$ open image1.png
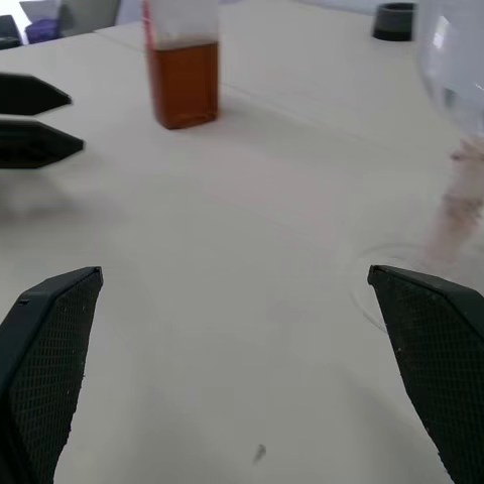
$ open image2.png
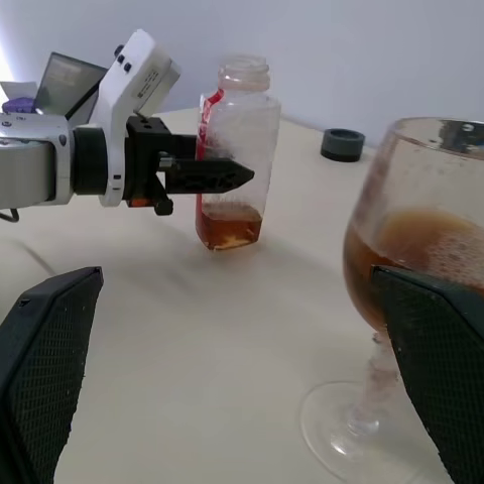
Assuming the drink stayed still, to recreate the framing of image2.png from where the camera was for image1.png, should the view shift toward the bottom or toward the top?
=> Toward the top.
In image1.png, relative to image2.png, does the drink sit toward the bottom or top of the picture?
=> Top.
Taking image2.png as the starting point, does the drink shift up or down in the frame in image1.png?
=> Up.
